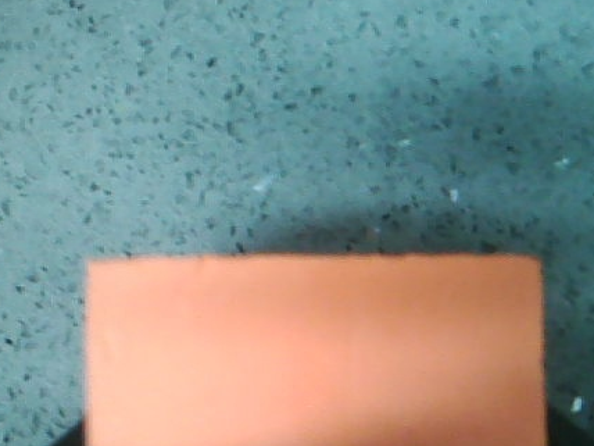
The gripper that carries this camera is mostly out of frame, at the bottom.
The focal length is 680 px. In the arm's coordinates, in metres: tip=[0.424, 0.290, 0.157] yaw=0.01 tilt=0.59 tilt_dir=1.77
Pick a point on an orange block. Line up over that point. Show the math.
Orange block: at (317, 425)
Where the gripper would land: (327, 434)
Offset right in the image: about 0.002 m
Offset up in the image: about 0.002 m
Image right, in the arm's axes = (cos(yaw), sin(yaw)) = (cos(0.01), sin(0.01)) = (1.000, 0.010)
Image up, in the arm's axes = (-sin(yaw), cos(yaw)) = (-0.010, 1.000)
Move = offset right * image right + offset up * image up = 0.002 * (1.000, 0.010) + 0.002 * (-0.010, 1.000) = (0.002, 0.002) m
Goal = tip + move = (0.424, 0.290) + (0.002, 0.002) = (0.426, 0.292) m
Distance to move = sqrt(0.002^2 + 0.002^2) = 0.003 m
Lined up before the move (within 0.02 m)? 0.003 < 0.02, so yes
